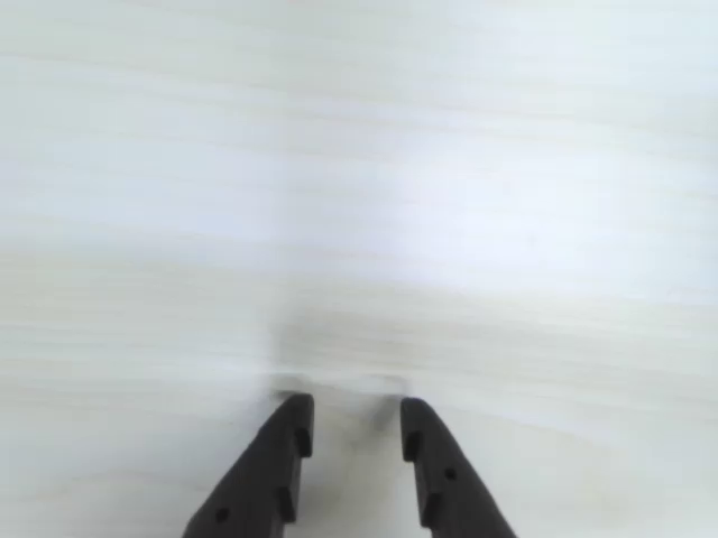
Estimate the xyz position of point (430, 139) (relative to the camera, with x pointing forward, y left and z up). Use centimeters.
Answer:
(12.2, -3.2, 4.8)

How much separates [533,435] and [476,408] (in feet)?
0.066

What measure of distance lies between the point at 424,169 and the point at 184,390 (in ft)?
0.336

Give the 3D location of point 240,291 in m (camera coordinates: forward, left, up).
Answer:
(0.122, 0.027, 0.001)

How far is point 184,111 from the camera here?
0.395 ft

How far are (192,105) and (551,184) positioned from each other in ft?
0.375

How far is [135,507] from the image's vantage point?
0.405 feet

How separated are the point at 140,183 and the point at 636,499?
0.621 ft

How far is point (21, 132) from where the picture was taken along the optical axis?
0.397 feet

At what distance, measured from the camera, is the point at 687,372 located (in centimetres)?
12.5

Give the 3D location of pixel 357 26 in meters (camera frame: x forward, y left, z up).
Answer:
(0.121, -0.009, 0.083)

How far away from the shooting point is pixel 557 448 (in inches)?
4.90

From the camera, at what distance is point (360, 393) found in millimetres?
124

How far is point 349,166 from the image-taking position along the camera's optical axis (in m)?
0.121

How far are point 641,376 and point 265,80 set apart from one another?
0.495 ft

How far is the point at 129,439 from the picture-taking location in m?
0.123

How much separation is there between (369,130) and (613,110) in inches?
3.05

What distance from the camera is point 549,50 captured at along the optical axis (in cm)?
12.2
